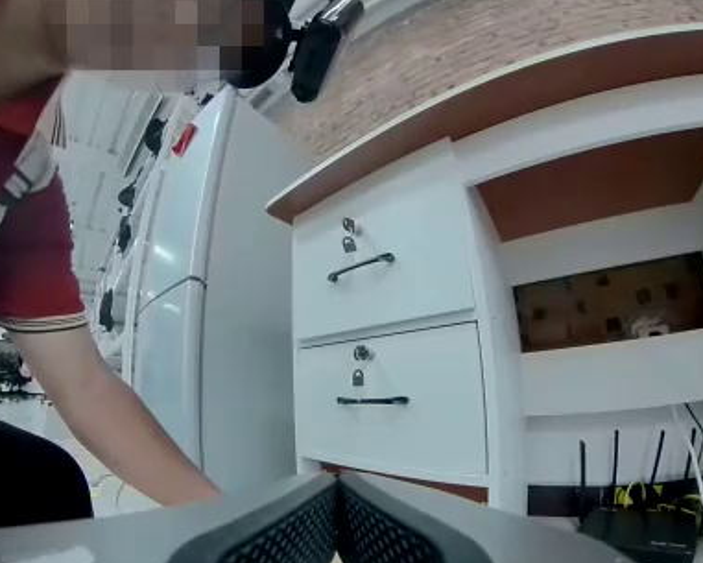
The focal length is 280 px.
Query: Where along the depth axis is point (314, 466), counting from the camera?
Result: 15.4 inches
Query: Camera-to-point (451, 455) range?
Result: 10.7 inches
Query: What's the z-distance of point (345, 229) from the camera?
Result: 16.4 inches
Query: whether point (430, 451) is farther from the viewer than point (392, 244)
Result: No
